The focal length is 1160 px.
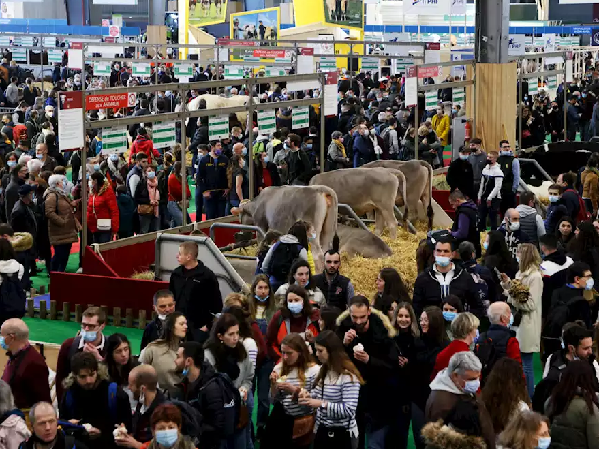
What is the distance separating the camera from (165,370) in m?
7.61

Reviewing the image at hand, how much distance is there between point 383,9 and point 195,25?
25422 millimetres

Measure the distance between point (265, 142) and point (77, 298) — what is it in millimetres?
6844

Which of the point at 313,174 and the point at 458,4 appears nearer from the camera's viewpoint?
the point at 313,174

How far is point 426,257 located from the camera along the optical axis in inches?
417

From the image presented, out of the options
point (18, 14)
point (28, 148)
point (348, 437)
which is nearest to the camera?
point (348, 437)

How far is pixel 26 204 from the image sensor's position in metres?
14.5

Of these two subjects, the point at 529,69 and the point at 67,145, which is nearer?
the point at 67,145

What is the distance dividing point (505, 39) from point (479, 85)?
38.8 inches

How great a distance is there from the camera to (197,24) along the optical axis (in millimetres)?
40202

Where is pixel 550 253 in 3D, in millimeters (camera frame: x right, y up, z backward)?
(2222, -260, -10261)

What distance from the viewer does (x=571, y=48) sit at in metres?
42.6

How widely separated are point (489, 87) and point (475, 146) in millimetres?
3842

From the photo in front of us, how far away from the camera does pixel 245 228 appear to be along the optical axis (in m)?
14.2

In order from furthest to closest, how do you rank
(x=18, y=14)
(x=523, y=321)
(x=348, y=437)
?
(x=18, y=14) → (x=523, y=321) → (x=348, y=437)

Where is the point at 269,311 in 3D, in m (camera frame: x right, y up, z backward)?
(-0.25, -0.71, -9.60)

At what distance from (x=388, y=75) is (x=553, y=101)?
6.82m

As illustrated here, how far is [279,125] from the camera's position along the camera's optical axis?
22.6 m

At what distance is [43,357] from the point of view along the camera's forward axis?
812cm

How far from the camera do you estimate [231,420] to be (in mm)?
7184

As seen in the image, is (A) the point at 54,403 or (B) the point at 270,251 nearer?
(A) the point at 54,403

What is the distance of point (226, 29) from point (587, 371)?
53698mm

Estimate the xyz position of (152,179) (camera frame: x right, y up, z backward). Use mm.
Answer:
(-2016, 620, -16094)
